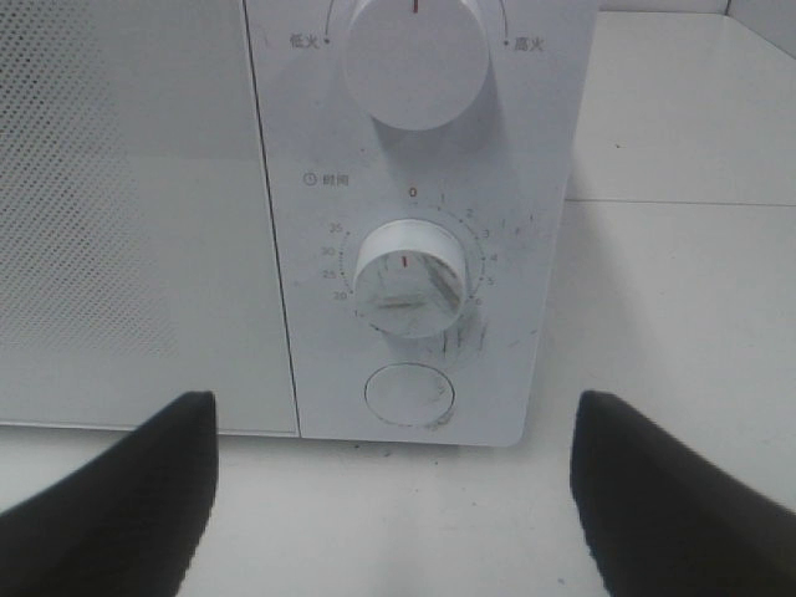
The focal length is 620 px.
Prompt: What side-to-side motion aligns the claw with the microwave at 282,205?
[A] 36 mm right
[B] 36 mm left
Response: [B] 36 mm left

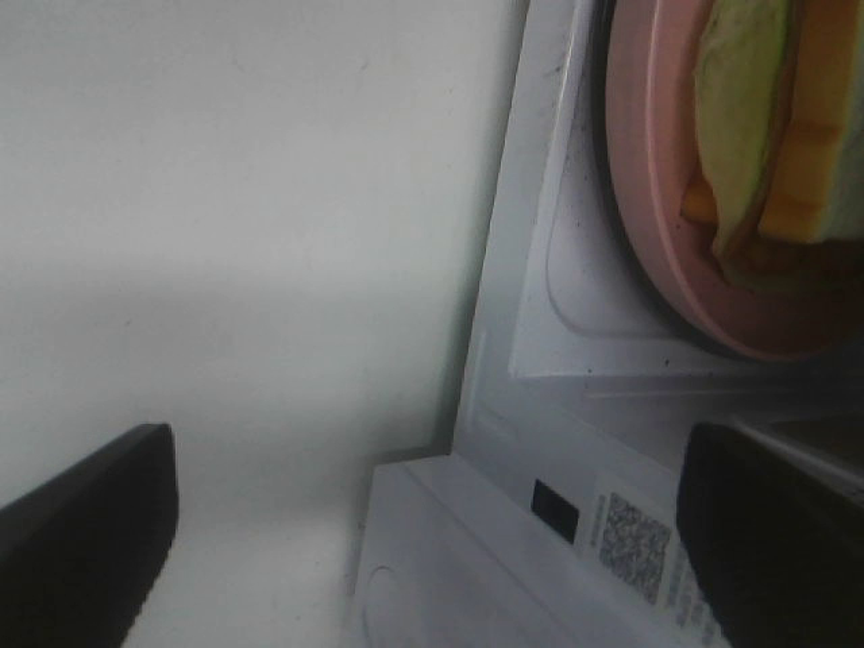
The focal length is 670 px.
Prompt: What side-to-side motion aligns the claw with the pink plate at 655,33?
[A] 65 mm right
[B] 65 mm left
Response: [A] 65 mm right

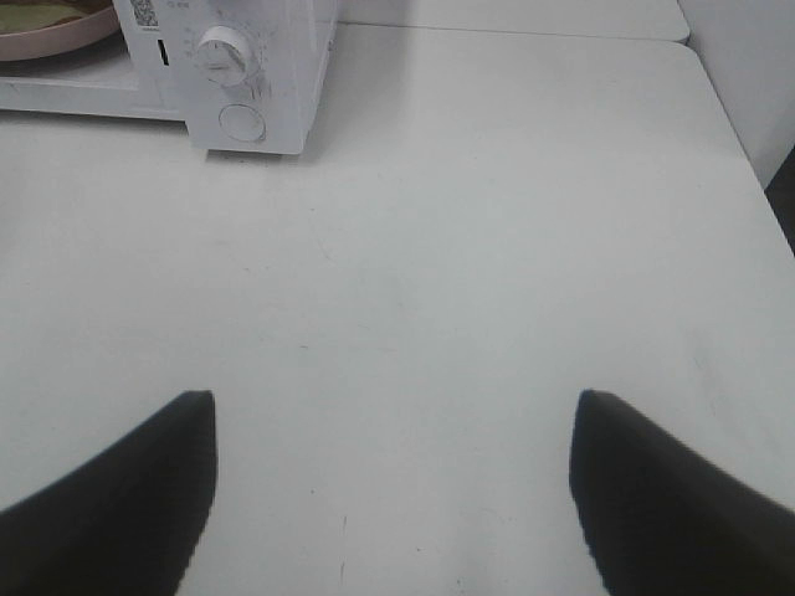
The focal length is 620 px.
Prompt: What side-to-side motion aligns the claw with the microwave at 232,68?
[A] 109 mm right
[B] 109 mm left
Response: [B] 109 mm left

